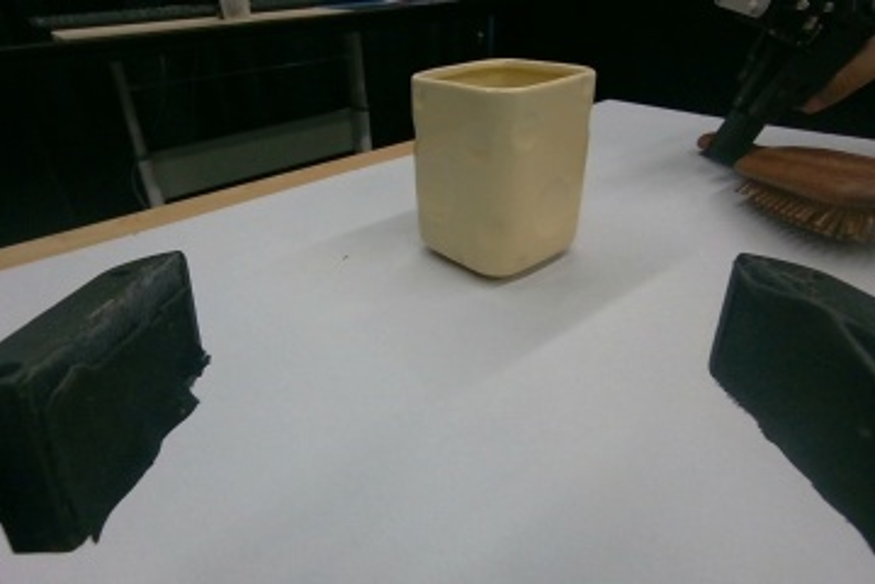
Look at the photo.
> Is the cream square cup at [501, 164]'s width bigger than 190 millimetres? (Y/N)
N
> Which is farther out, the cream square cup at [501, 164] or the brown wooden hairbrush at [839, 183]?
the brown wooden hairbrush
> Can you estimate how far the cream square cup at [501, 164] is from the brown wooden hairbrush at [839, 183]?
22 centimetres
